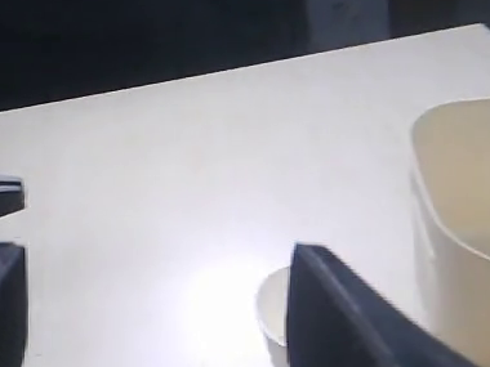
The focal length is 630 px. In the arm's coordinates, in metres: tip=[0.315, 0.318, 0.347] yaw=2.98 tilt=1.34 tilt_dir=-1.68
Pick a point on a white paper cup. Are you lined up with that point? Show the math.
White paper cup: pixel (272, 296)
Where the gripper would land, going straight down: below the image
Offset right in the image ≈ 0.028 m
Offset up in the image ≈ 0.247 m
Image right, in the arm's axes = (cos(yaw), sin(yaw)) = (cos(2.98), sin(2.98)) = (-0.987, 0.161)
Image up, in the arm's axes = (-sin(yaw), cos(yaw)) = (-0.161, -0.987)
Move = offset right × image right + offset up × image up = 0.028 × (-0.987, 0.161) + 0.247 × (-0.161, -0.987) = (-0.067, -0.239) m
Goal = tip + move = (0.315, 0.318) + (-0.067, -0.239) = (0.248, 0.079) m
Distance to move = √((-0.067)² + (-0.239)²) = 0.248 m
Lined up (within 0.02 m)? 0.248 ≥ 0.02, so no
